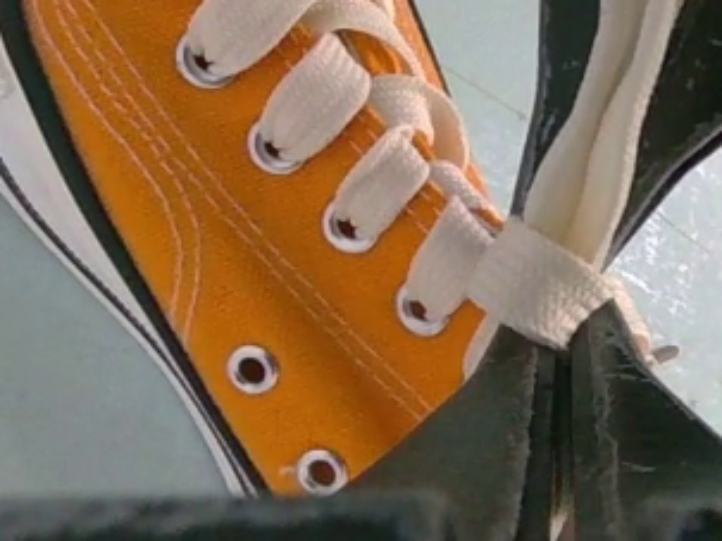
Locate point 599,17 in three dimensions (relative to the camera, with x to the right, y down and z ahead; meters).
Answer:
(0.026, -0.028, 0.109)

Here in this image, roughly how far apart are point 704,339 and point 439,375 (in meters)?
0.154

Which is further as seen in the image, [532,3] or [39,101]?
[532,3]

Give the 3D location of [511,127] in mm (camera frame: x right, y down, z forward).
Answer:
(39, -37, 263)

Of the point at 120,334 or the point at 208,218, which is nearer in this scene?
the point at 208,218

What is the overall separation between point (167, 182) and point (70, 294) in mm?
40

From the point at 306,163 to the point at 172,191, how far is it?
0.020 meters

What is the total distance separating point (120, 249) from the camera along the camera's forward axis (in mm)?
169

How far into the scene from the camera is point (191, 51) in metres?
0.164

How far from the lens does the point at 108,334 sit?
197 millimetres

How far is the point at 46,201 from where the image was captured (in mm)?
176

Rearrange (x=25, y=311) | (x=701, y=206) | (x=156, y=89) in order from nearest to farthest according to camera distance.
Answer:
(x=156, y=89) → (x=25, y=311) → (x=701, y=206)

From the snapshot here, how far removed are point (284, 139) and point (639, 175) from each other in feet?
0.209

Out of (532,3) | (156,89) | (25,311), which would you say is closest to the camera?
(156,89)

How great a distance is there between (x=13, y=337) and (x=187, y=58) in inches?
2.29

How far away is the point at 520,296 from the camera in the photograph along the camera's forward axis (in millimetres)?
119

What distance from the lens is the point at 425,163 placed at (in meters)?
0.165

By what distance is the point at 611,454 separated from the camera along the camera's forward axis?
0.085 m

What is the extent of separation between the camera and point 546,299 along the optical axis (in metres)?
0.119

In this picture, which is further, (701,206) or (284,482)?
(701,206)

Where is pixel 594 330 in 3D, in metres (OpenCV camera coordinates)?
(0.028, 0.007, 0.119)

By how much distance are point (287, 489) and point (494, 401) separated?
0.081m

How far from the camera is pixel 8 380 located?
0.613 ft
